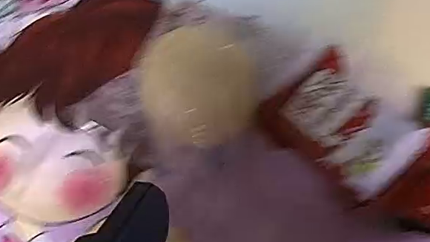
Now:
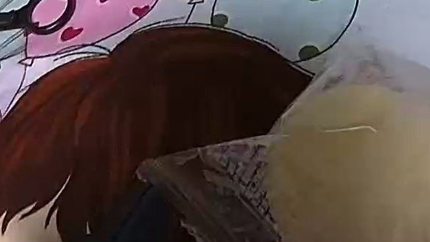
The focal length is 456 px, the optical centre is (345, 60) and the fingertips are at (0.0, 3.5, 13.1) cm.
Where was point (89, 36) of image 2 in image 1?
out of view
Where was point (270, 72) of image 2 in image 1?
[162, 17]
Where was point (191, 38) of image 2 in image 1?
out of view
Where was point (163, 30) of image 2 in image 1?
out of view
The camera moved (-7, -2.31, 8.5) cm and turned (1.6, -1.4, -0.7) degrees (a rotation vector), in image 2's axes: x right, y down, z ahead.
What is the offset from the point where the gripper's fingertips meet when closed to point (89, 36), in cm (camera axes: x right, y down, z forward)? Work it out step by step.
Match in image 1: out of view, so can't triangulate
Depth ≈ 16.1 cm
Right of the camera ≈ -10.2 cm
Down from the camera ≈ -1.0 cm
Offset = (right, down, depth) − fingertips = (-10.2, -1.0, 16.1) − (0.0, 3.5, 13.1) = (-10.2, -4.5, 3.0) cm
Between the fingers? no
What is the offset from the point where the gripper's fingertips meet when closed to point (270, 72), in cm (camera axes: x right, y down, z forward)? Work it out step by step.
Match in image 1: (162, 17)
Lens distortion: too large to triangulate
Depth ≈ 16.1 cm
Right of the camera = (x − centre x) × depth ÷ focal length = (270 − 345) × 16.1 ÷ 456 = -2.6 cm
Down from the camera = (y − centre y) × depth ÷ focal length = (72 − 60) × 16.1 ÷ 456 = 0.4 cm
Offset = (right, down, depth) − fingertips = (-2.6, 0.4, 16.1) − (0.0, 3.5, 13.1) = (-2.6, -3.1, 3.0) cm
Between the fingers? no
